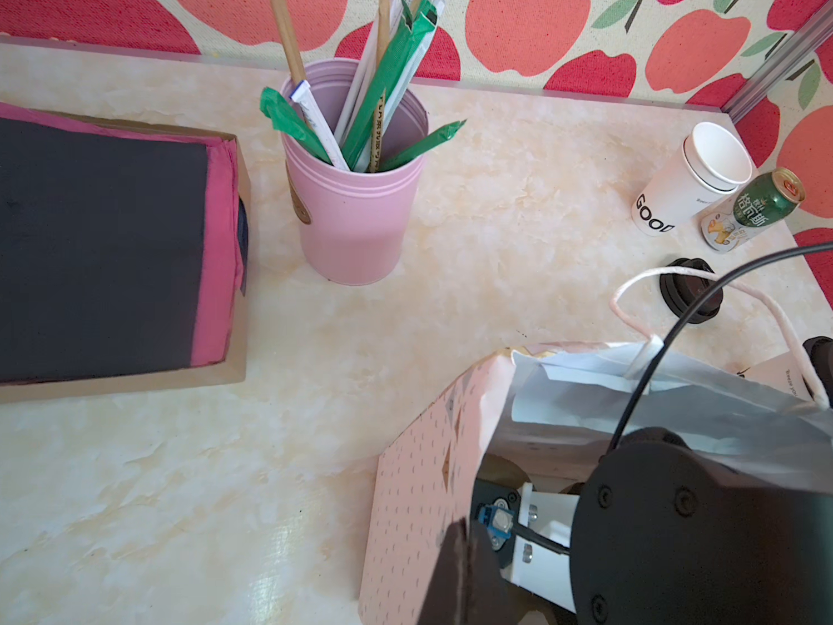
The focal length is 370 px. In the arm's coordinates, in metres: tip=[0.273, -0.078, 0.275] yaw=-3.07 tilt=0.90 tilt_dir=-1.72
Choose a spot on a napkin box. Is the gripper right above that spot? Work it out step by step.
Napkin box: pixel (72, 243)
Where the gripper would land: (380, 510)
Offset right in the image ≈ -0.253 m
Offset up in the image ≈ 0.182 m
Image right, in the arm's axes = (cos(yaw), sin(yaw)) = (cos(-3.07), sin(-3.07)) = (-0.997, -0.072)
Image up, in the arm's axes = (-sin(yaw), cos(yaw)) = (0.072, -0.997)
Move = offset right * image right + offset up * image up = -0.253 * (-0.997, -0.072) + 0.182 * (0.072, -0.997) = (0.265, -0.163) m
Target = tip + move = (0.273, -0.078) + (0.265, -0.163) = (0.538, -0.241) m
Distance to move = sqrt(0.265^2 + (-0.163)^2) = 0.311 m
Lined up (within 0.02 m)? 0.311 >= 0.02, so no
